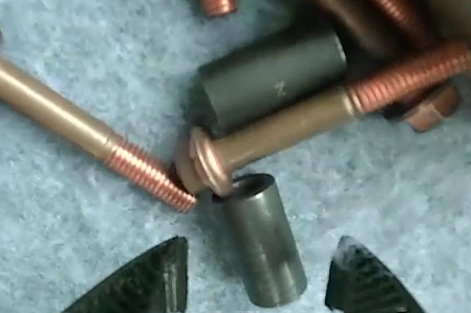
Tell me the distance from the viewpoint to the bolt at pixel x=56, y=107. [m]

0.12 meters

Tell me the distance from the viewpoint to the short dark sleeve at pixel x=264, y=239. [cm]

12 centimeters

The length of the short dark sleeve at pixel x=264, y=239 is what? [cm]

4 centimeters

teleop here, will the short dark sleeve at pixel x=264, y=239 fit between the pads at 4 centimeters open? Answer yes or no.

Yes

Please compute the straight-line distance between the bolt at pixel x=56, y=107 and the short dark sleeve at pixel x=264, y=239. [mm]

63 millimeters

